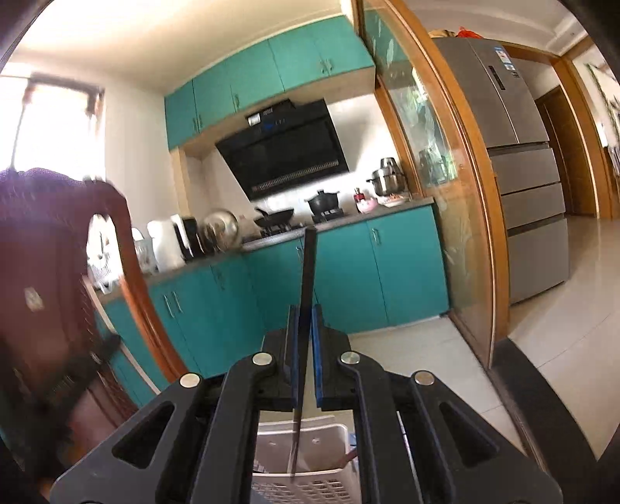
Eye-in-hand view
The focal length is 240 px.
**Please verify whether the lens is less than 9.3in from the dark chopstick at (307,295). (Y/N)**
Y

**need distance the surface at (422,341) to the surface at (310,412)
Use inches. Reply in plain English.**
Best guess: 29.3in.

